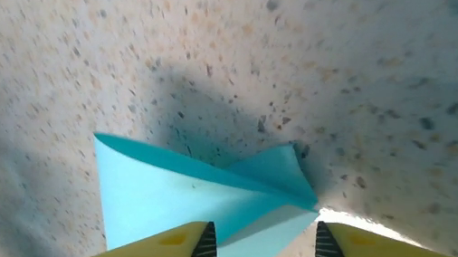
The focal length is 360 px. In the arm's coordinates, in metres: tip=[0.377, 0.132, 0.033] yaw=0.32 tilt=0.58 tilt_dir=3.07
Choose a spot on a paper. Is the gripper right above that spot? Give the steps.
Paper: at (258, 201)
Going straight down, the gripper lands at: (288, 216)
Offset right in the image ≈ -0.009 m
Offset up in the image ≈ 0.004 m
Image right, in the arm's axes = (cos(yaw), sin(yaw)) = (cos(0.32), sin(0.32)) = (0.949, 0.315)
Image up, in the arm's axes = (-sin(yaw), cos(yaw)) = (-0.315, 0.949)
Move = offset right × image right + offset up × image up = -0.009 × (0.949, 0.315) + 0.004 × (-0.315, 0.949) = (-0.010, 0.001) m
Target = tip + move = (0.377, 0.132) + (-0.010, 0.001) = (0.367, 0.133) m
Length of the move = √((-0.010)² + 0.001²) = 0.010 m
Lined up (within 0.02 m)? 0.010 < 0.02, so yes
